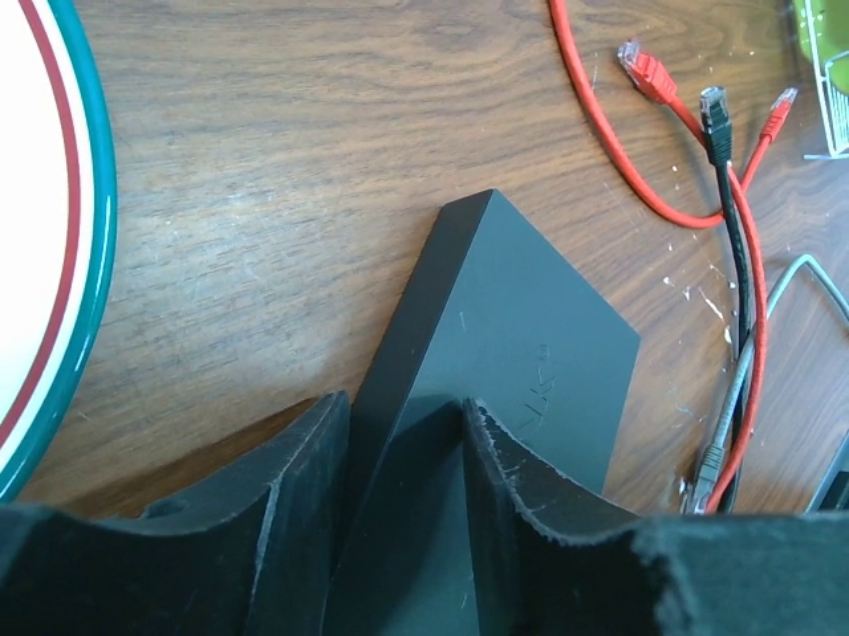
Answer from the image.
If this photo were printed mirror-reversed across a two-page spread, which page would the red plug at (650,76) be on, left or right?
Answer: left
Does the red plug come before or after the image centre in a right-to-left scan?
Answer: before
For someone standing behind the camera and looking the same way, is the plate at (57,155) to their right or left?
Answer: left
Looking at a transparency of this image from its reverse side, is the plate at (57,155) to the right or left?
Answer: right
